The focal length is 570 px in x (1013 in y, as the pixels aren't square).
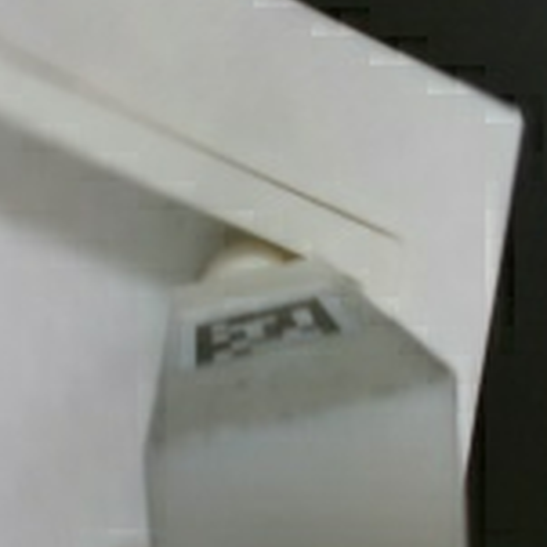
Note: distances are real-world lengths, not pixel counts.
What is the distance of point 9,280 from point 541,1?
13.8 cm

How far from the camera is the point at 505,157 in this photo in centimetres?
12.0

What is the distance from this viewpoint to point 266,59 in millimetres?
114

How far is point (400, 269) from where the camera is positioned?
119 millimetres

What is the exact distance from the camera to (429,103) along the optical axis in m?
0.118

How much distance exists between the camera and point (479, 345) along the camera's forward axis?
121mm

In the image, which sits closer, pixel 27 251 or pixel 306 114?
pixel 306 114

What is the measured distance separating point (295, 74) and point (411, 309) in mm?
36

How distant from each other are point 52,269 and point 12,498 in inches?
1.36

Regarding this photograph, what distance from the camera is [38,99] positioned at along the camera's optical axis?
11.1 centimetres

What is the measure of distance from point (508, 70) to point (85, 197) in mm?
108

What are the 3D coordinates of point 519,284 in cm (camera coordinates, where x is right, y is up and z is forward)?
(6.4, -0.2, 15.2)

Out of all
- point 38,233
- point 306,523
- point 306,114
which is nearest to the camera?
point 306,523

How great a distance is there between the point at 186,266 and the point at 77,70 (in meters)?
0.041

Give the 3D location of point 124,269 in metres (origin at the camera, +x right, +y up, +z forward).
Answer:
(-0.037, 0.001, 0.141)

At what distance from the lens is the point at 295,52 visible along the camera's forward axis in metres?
0.115

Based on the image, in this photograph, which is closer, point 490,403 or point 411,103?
point 411,103

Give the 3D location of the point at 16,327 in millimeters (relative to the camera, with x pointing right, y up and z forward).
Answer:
(-63, -8, 140)

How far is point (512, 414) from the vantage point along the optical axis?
154 millimetres

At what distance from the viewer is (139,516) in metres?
0.146

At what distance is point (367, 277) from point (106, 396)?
68 millimetres

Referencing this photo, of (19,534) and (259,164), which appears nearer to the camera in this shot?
(259,164)

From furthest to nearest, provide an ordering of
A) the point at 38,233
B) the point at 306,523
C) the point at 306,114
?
the point at 38,233
the point at 306,114
the point at 306,523
